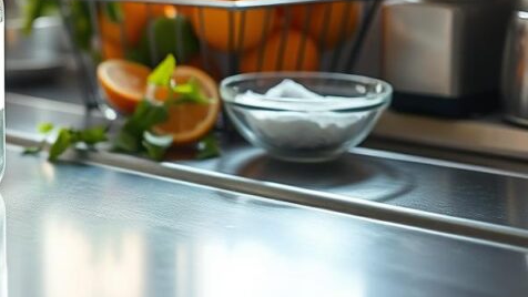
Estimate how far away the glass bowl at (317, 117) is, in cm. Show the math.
Edge pixels: (220, 96), (392, 96)
True span ≈ 14.8 cm
Span in the image = 392 − 220 = 172 px
Focal length ≈ 1110 px
Distance from the camera = focal length × true span ÷ span in the image = 1110 × 14.8 ÷ 172 = 95.5 cm
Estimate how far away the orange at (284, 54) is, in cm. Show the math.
Edge pixels: (240, 61), (319, 58)
True span ≈ 8.2 cm
Span in the image = √((319 − 240)² + (61 − 58)²) = 79 px
Distance from the camera = focal length × true span ÷ span in the image = 1110 × 8.2 ÷ 79 = 115.2 cm
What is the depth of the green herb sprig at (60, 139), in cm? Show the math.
Edge pixels: (23, 153), (107, 127)
True span ≈ 8.1 cm
Span in the image = √((107 − 23)² + (153 − 127)²) = 88 px
Distance from the camera = focal length × true span ÷ span in the image = 1110 × 8.1 ÷ 88 = 102.2 cm
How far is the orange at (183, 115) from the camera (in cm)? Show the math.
Edge pixels: (200, 69), (175, 145)
True span ≈ 7.5 cm
Span in the image = √((200 − 175)² + (145 − 69)²) = 80 px
Distance from the camera = focal length × true span ÷ span in the image = 1110 × 7.5 ÷ 80 = 104.1 cm
